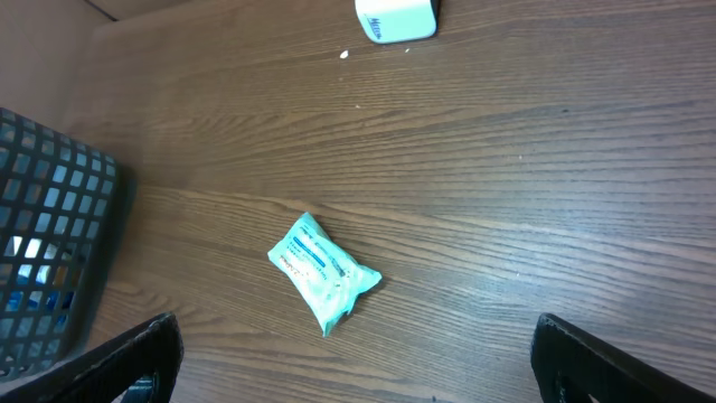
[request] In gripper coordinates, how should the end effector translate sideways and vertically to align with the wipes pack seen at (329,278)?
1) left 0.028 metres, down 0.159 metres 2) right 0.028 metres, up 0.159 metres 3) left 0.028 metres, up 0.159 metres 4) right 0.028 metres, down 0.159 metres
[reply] 1
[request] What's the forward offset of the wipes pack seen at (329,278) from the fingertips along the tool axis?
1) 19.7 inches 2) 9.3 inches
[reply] 2
